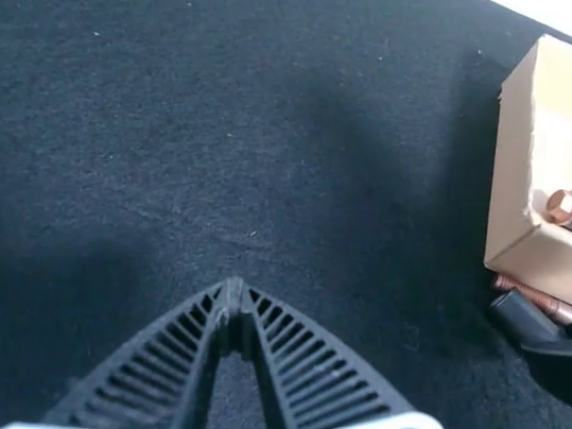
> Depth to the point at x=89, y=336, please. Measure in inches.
~6.9 in
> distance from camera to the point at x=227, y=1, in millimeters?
~297 mm
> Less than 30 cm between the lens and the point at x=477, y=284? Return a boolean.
true
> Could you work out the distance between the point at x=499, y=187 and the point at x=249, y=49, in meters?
~0.156 m
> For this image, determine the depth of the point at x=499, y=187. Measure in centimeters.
~24.2 cm
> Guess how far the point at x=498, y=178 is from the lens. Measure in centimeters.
~24.7 cm
